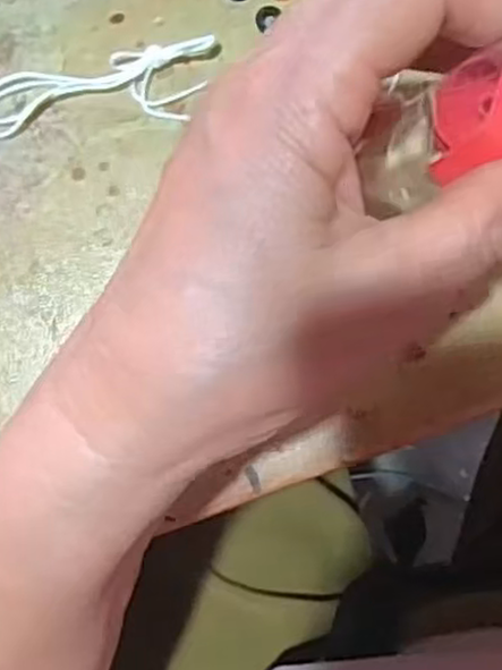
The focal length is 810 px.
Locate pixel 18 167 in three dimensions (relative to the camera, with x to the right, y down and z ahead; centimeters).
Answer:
(-8.3, -6.0, 28.8)

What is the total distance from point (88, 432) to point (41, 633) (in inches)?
2.19

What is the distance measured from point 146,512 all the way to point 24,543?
2.8cm

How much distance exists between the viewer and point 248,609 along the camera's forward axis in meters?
0.394

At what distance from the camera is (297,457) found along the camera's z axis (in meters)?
0.274

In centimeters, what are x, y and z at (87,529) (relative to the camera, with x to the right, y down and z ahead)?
(-3.6, 4.3, 18.0)

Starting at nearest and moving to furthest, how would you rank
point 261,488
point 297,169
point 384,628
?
point 297,169
point 261,488
point 384,628

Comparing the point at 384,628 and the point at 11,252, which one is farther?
the point at 384,628

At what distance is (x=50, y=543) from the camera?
0.595ft

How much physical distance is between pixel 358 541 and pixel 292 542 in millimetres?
42

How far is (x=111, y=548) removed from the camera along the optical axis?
186mm

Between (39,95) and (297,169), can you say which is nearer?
(297,169)

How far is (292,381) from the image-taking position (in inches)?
6.72

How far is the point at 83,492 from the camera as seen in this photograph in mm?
176

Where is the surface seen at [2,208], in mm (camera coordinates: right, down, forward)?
(-88, -45, 287)

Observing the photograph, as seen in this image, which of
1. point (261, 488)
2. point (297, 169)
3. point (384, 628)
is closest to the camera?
point (297, 169)

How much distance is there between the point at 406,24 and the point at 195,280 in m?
0.070

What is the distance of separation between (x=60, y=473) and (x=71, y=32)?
0.182 m

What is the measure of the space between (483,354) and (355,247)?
121 millimetres

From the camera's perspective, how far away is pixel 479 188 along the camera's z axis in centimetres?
18.1

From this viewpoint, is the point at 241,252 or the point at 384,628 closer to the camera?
the point at 241,252

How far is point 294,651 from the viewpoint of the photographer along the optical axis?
39.6 cm

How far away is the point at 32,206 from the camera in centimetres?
28.7
